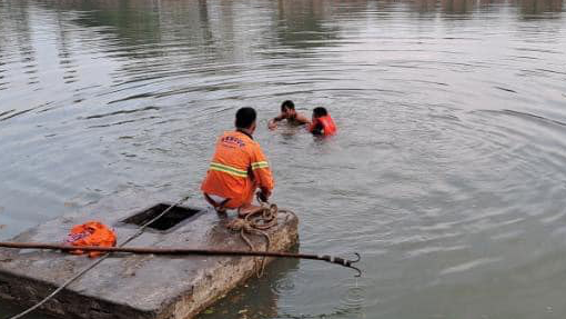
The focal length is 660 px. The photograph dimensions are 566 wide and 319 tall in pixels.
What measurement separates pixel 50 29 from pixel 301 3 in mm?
10432

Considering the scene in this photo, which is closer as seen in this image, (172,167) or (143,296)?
(143,296)

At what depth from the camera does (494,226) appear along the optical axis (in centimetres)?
605

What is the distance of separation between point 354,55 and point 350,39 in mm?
2438

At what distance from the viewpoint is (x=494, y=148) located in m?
8.08

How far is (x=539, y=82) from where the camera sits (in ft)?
37.2

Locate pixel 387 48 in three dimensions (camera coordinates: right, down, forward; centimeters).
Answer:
(252, -266, 1554)

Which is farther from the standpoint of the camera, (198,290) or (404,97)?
(404,97)

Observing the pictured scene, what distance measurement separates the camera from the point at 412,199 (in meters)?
6.76

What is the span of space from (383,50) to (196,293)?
446 inches

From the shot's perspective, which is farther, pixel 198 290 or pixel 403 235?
pixel 403 235

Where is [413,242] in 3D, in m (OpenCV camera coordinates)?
(1.18, 0.75, 5.87)

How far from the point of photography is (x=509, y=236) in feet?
19.2

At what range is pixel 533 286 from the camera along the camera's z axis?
5063mm

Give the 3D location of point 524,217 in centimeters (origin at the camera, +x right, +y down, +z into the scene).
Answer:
(233, 56, 619)

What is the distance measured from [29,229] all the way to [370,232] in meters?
3.00

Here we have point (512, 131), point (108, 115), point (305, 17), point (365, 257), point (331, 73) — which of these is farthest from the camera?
point (305, 17)

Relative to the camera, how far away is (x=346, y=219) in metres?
6.42

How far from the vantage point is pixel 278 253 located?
4974 millimetres

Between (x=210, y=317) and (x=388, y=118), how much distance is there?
544 cm

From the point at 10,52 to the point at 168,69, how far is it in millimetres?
5230

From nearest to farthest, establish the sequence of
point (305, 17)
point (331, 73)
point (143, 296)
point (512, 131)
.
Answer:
point (143, 296) < point (512, 131) < point (331, 73) < point (305, 17)

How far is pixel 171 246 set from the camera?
17.9 ft
